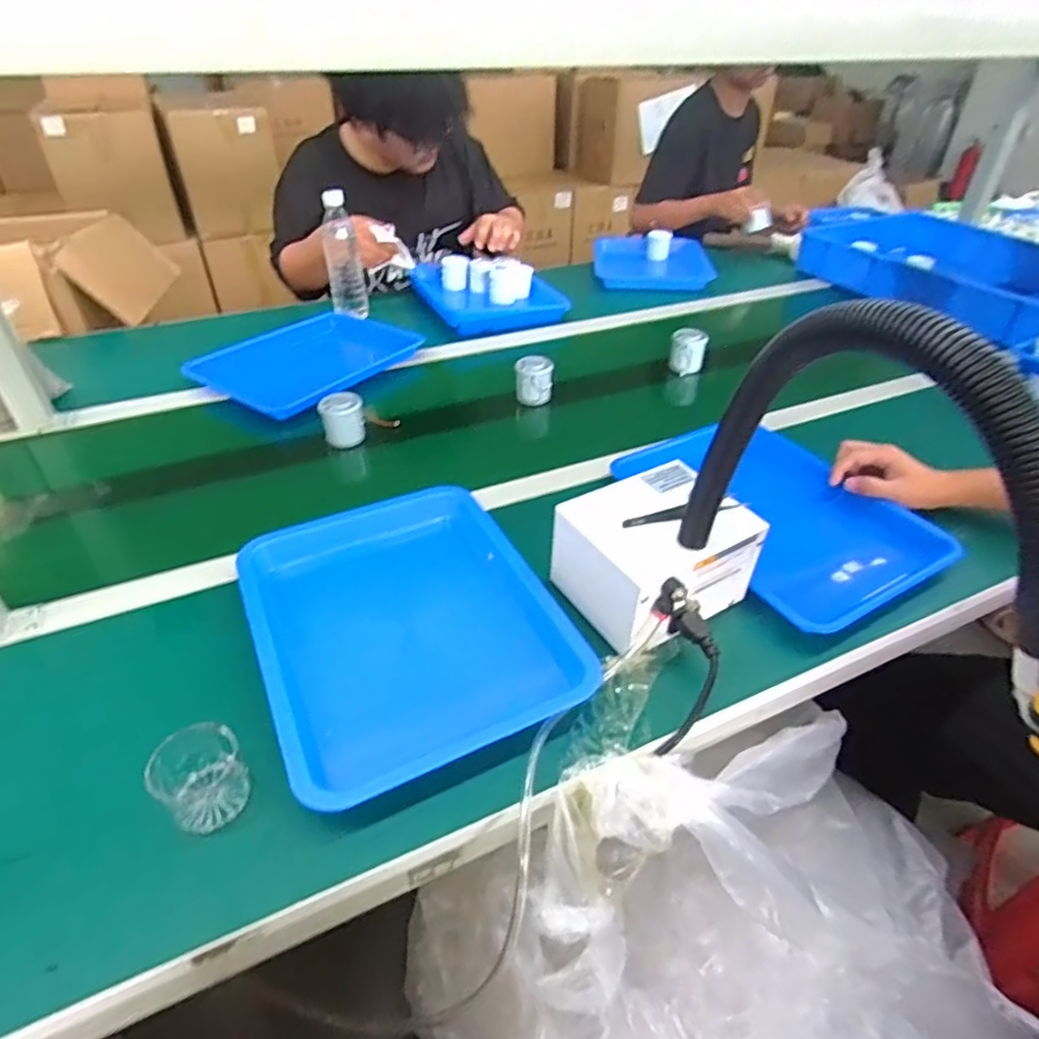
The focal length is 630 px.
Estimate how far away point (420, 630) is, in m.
0.584
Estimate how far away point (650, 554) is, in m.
0.571
